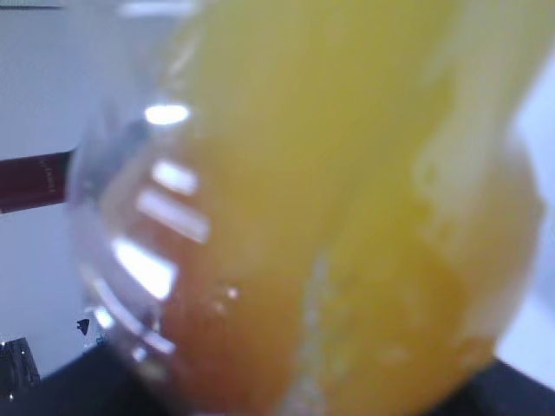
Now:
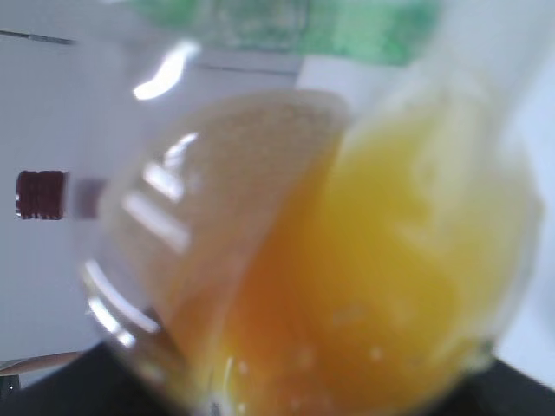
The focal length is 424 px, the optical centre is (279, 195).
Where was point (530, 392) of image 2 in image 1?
on the gripper
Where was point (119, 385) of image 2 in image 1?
on the gripper
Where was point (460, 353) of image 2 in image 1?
on the gripper
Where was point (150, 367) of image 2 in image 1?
on the gripper
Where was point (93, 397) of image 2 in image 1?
on the gripper
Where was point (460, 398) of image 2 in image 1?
on the gripper
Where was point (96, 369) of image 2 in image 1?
on the gripper
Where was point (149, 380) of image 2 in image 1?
on the gripper
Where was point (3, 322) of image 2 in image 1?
out of view
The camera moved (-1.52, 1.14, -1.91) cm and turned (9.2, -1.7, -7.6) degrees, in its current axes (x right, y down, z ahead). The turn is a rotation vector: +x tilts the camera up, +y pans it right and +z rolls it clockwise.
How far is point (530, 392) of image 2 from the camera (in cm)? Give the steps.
Match in image 1: it moves with the camera, so can't triangulate
Depth: about 6.7 cm
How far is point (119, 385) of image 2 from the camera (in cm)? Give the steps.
Match in image 1: it moves with the camera, so can't triangulate
Depth: about 7.0 cm
